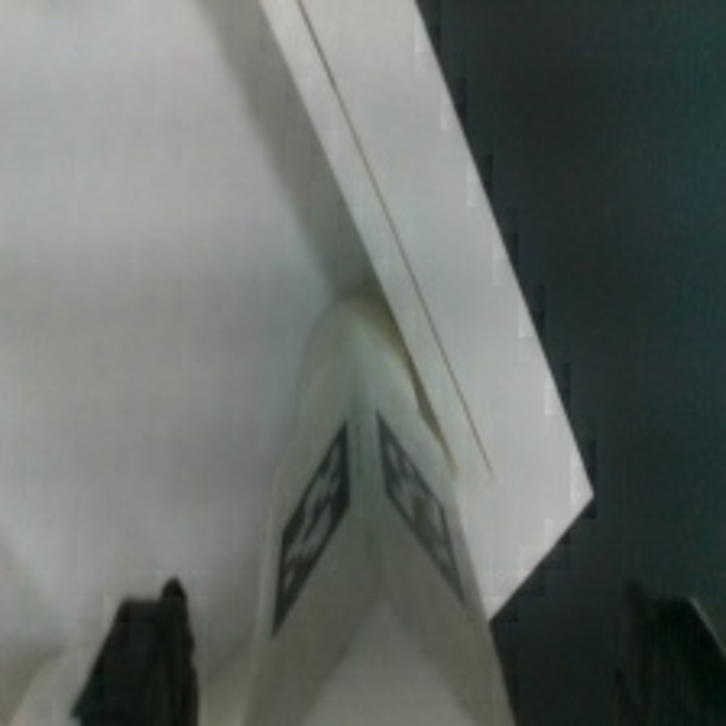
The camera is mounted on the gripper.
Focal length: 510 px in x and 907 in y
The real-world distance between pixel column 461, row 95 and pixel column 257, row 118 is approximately 2.2 inches.
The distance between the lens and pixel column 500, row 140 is 5.8 inches.
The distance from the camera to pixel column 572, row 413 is 6.4 inches.
